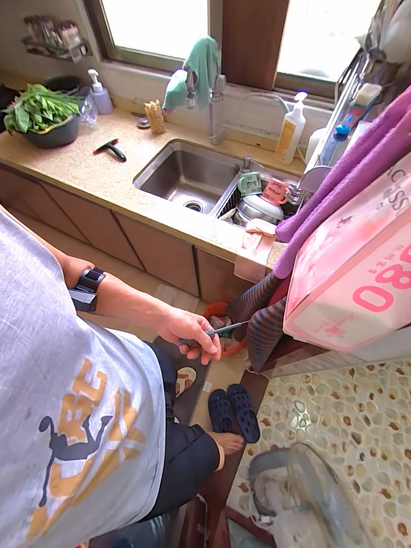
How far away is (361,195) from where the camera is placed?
25.6 centimetres

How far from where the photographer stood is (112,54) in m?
1.026

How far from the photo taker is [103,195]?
0.903 metres

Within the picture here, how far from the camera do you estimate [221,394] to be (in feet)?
3.931

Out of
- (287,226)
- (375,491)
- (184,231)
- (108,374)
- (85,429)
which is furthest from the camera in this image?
(375,491)

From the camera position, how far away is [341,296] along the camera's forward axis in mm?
214

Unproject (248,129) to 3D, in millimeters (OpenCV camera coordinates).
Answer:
(196, -659, 988)

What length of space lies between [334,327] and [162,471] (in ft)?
1.578

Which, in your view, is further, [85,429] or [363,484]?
[363,484]

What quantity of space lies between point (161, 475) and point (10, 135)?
1465 mm

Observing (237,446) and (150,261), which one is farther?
(150,261)

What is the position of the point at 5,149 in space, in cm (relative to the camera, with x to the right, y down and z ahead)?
(-92.1, -57.4, 100.1)

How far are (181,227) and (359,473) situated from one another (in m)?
1.440

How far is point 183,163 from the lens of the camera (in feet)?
3.749

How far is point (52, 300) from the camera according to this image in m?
0.252

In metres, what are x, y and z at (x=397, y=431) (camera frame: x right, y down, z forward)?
(0.988, 0.809, 1.117)

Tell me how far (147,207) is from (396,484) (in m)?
1.713

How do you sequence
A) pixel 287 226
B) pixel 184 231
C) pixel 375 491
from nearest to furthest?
pixel 287 226 → pixel 184 231 → pixel 375 491

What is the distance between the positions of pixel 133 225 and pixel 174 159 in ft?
1.342

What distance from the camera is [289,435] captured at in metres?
1.113

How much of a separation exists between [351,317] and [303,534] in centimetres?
89.8

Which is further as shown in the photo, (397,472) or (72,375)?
(397,472)

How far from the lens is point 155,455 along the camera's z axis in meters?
0.456
